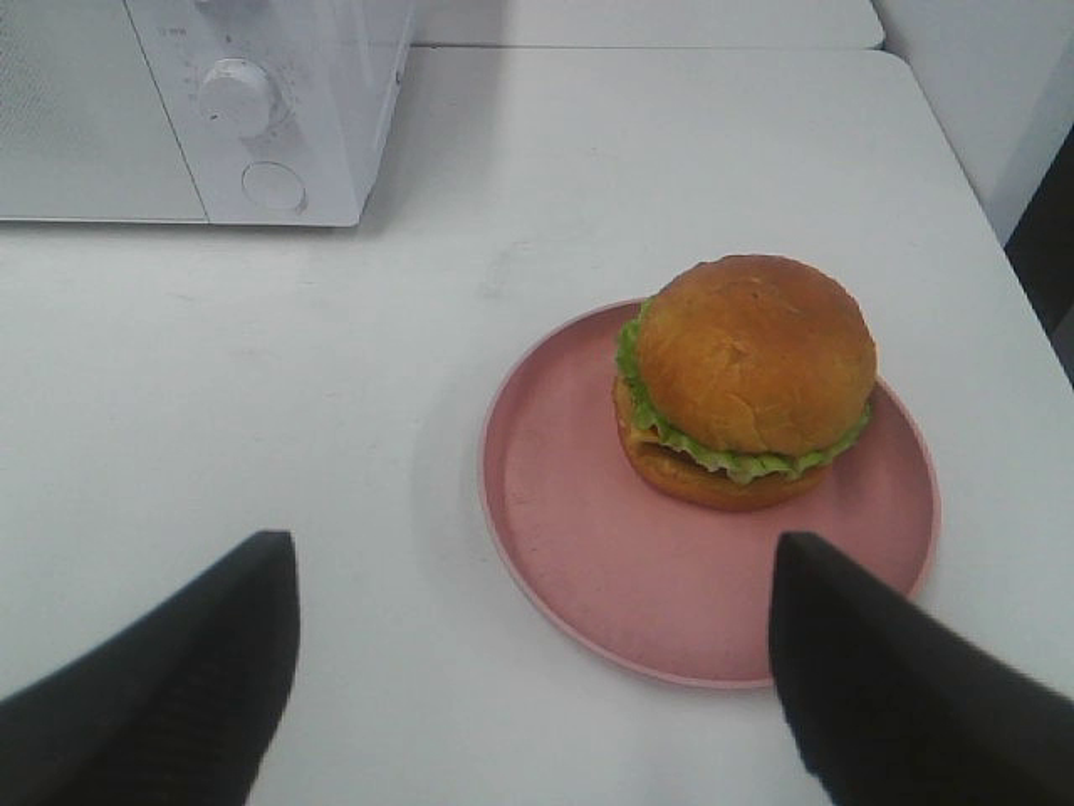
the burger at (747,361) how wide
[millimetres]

112 mm

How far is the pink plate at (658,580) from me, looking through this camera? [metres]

0.373 m

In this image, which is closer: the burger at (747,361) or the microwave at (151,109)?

the burger

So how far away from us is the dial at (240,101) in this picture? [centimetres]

43.4 cm

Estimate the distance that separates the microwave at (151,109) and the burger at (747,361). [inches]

13.7 in

